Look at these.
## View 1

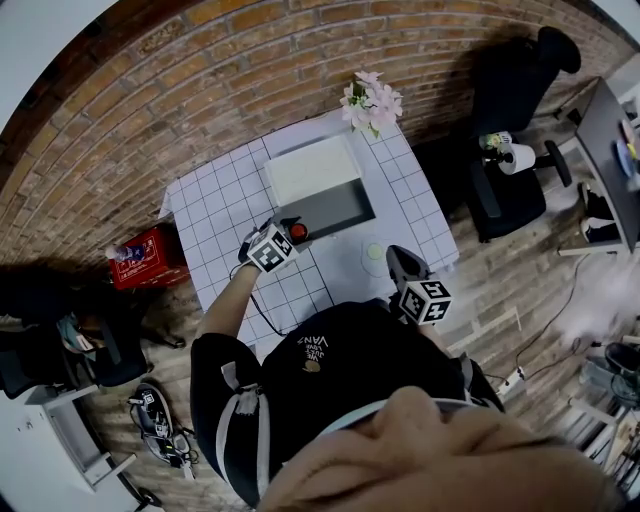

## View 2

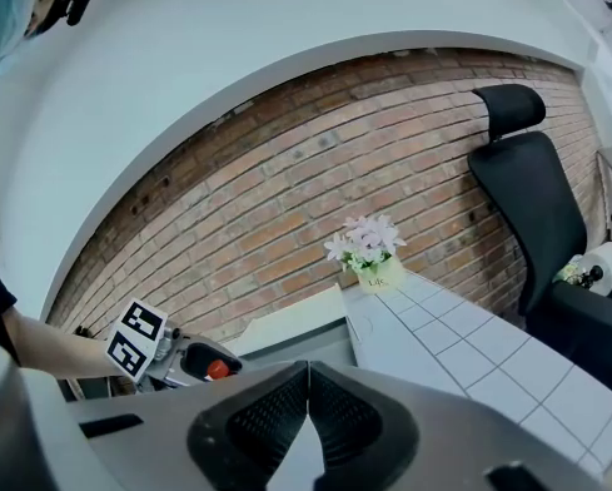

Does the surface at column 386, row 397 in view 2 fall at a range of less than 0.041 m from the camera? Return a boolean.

false

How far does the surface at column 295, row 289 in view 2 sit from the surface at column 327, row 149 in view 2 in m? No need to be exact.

0.45 m

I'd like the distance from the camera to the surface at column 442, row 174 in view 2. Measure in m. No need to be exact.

0.55 m

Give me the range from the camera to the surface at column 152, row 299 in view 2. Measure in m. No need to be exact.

0.64 m

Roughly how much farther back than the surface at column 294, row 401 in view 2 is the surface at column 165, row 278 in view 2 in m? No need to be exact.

0.55 m

